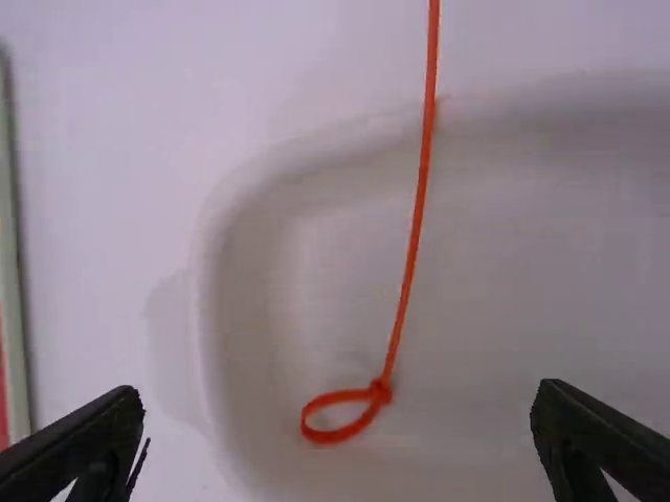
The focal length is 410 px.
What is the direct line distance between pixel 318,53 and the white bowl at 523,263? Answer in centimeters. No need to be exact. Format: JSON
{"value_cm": 13}

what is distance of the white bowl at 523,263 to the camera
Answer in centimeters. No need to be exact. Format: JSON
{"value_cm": 16}

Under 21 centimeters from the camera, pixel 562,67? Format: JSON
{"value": true}

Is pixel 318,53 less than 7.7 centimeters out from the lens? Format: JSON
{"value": false}

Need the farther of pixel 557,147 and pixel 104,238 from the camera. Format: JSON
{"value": "pixel 104,238"}

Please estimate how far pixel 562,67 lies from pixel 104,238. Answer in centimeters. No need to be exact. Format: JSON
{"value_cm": 24}

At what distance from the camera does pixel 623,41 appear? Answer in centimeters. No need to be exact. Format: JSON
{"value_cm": 15}

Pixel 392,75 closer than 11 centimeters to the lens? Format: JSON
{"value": false}

